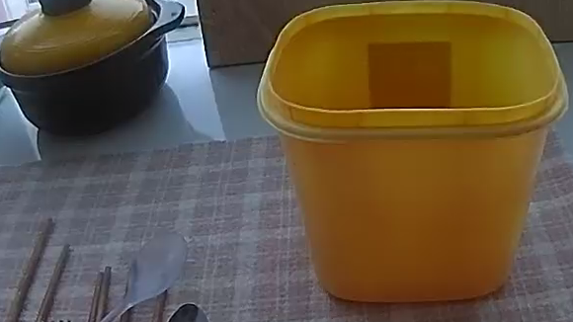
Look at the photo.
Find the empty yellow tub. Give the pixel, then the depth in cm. <412, 150>, 26.5 centimeters
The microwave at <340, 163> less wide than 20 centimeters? not in the image
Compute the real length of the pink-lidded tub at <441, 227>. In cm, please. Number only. no pink-lidded tub in view
